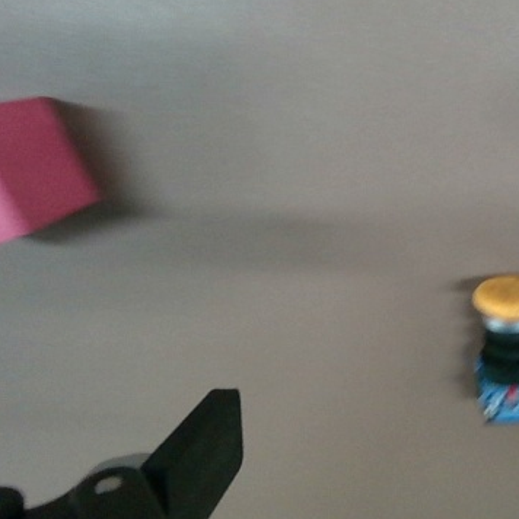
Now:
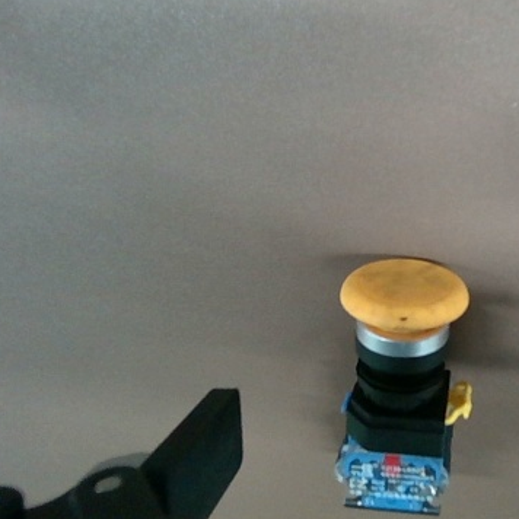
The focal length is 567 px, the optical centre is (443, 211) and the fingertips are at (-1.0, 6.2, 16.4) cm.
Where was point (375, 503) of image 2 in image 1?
[502, 420]
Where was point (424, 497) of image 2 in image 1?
out of view
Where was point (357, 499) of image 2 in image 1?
[492, 418]
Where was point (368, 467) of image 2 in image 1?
[497, 397]
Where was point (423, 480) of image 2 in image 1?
out of view
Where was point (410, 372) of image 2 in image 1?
[514, 341]
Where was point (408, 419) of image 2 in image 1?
[517, 366]
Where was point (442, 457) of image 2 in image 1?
out of view
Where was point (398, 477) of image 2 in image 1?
[516, 400]
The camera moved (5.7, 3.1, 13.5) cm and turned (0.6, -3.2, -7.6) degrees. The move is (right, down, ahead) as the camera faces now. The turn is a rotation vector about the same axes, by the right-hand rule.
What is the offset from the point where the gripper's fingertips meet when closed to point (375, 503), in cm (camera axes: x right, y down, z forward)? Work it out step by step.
Match in image 1: (502, 420)
Lens distortion: small
Without the rotation = (502, 420) rotated by (-0.6, 3.2, 7.6) degrees = (505, 436)
Parallax in x = 505 − 375 = 130 px
Pixels from centre = 505 − 443 = 62 px
Depth = (focal length × move right − pixels from centre × move ahead) / parallax = (567 × 5.7 − 62 × 13.5) / 130 = (3231.9 − 837) / 130 = 2394.9 / 130 = 18.4 cm
Right of the camera = (x − centre x) × depth / focal length = (375 − 443) × 18.4 / 567 = -2.2 cm
Down from the camera = (y − centre y) × depth / focal length = (503 − 211) × 18.4 / 567 = 9.5 cm
Offset = (right, down, depth) − fingertips = (-2.2, 9.5, 18.4) − (-1.0, 6.2, 16.4) = (-1.2, 3.3, 2.0) cm
Is that point where the fingertips would close? no
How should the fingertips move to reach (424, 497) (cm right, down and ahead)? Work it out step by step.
Match in image 1: out of view, so can't triangulate
Estimated depth ≈ 18.1 cm
Right of the camera = (x − centre x) × depth / focal length = (424 − 443) × 18.1 / 567 = -0.6 cm
Down from the camera = (y − centre y) × depth / focal length = (497 − 211) × 18.1 / 567 = 9.1 cm
Offset = (right, down, depth) − fingertips = (-0.6, 9.1, 18.1) − (-1.0, 6.2, 16.4) = (0.4, 2.9, 1.7) cm
Is that point where the fingertips would close? no
